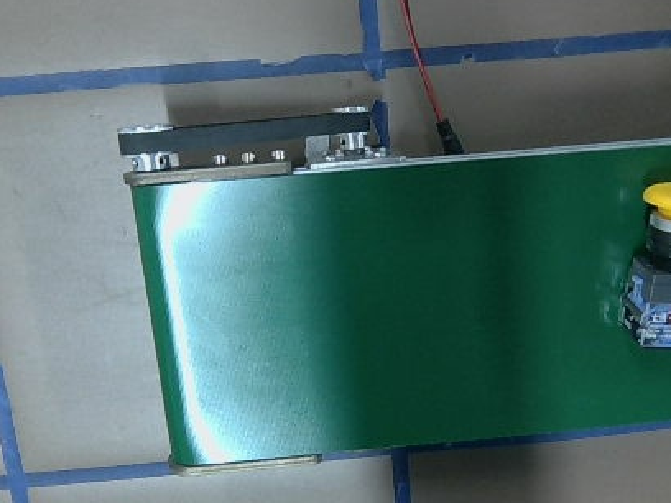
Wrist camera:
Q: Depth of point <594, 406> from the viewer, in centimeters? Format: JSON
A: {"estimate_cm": 39.8}
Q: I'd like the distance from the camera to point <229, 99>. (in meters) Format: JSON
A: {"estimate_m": 0.430}
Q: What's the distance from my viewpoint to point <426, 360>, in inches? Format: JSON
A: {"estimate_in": 15.4}
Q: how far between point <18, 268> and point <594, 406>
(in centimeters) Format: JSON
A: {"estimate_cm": 33.3}
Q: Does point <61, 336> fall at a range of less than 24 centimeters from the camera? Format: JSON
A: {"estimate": false}
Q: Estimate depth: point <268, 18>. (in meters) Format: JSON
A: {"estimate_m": 0.420}
